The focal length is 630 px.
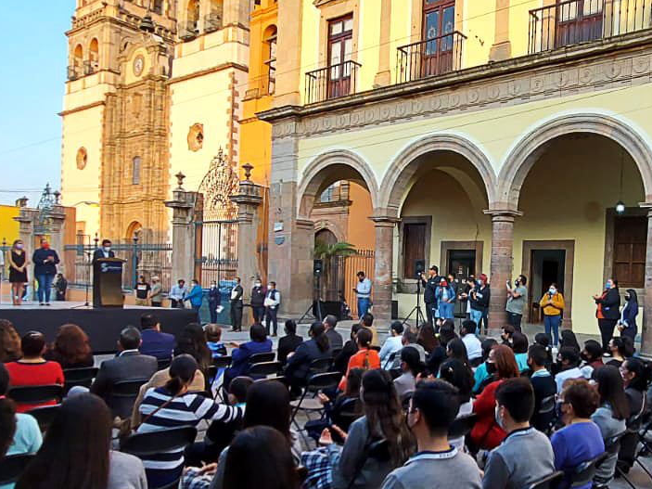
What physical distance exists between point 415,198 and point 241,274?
5504 millimetres

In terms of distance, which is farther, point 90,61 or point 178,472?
point 90,61

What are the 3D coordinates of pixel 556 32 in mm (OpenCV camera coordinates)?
(4875, -4390, 12896)

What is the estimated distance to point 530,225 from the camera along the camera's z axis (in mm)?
15690

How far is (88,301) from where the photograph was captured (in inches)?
1035

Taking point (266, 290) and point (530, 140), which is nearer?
point (530, 140)

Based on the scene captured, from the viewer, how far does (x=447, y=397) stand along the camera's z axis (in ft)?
9.02

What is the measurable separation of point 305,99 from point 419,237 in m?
5.06

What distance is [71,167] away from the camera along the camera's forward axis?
49107 millimetres

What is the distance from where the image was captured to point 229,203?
30.7 meters

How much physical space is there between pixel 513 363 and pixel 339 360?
283 cm

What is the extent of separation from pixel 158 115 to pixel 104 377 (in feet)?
120

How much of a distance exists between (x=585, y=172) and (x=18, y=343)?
12713 millimetres

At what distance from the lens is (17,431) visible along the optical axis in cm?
374

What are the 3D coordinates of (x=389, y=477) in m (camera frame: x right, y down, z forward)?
(0.28, 0.98, 2.58)

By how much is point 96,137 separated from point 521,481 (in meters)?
46.9

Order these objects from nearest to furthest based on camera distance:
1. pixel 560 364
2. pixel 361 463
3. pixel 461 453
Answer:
pixel 461 453 < pixel 361 463 < pixel 560 364

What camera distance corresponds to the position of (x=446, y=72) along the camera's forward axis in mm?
14429

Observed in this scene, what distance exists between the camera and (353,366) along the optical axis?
6270 millimetres

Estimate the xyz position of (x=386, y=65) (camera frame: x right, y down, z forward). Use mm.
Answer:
(1680, -4461, 16402)

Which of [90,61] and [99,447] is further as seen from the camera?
[90,61]

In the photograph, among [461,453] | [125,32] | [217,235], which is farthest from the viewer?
[125,32]

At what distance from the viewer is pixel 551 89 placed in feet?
41.2
